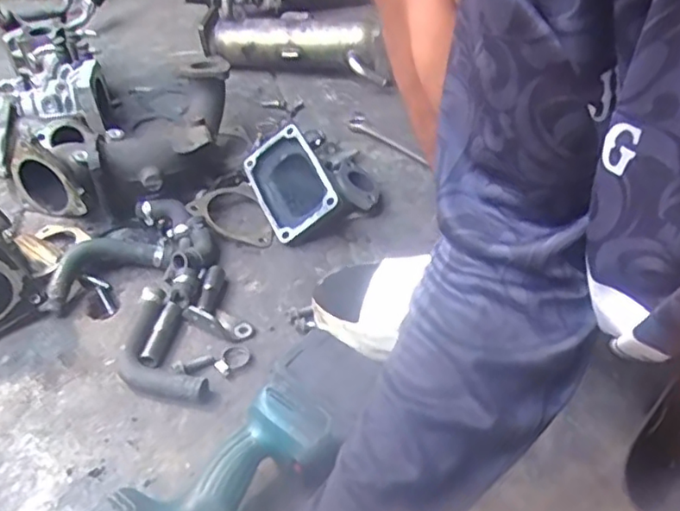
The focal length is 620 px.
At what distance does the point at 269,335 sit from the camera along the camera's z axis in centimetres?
68.2

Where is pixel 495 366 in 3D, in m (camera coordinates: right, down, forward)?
(0.087, 0.062, 0.348)

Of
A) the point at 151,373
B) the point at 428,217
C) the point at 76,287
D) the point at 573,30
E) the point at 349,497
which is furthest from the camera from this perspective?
the point at 428,217

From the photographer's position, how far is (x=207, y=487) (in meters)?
0.49

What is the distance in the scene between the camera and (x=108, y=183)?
755 millimetres

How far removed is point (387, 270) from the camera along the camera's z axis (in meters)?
0.67

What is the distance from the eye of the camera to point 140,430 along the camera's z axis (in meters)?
0.59

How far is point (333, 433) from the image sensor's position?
511mm

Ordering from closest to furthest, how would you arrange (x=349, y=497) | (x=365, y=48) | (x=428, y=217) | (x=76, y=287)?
1. (x=349, y=497)
2. (x=76, y=287)
3. (x=428, y=217)
4. (x=365, y=48)

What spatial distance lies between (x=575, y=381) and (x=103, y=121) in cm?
76.6

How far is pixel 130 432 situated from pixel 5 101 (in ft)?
1.73

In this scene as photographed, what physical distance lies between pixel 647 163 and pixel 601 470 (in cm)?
39.7

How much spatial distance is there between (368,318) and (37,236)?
17.63 inches

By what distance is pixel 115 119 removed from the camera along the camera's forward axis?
0.99 meters

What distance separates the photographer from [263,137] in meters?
0.97

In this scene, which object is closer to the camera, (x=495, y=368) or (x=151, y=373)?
(x=495, y=368)

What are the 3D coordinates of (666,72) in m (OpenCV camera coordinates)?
(0.124, -0.069, 0.234)

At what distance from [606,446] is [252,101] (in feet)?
2.53

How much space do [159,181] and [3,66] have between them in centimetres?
59.7

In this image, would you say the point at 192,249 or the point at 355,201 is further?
the point at 355,201

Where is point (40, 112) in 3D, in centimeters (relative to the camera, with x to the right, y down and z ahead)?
(-42.5, -20.2, 87.6)

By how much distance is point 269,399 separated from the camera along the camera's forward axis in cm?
52.9
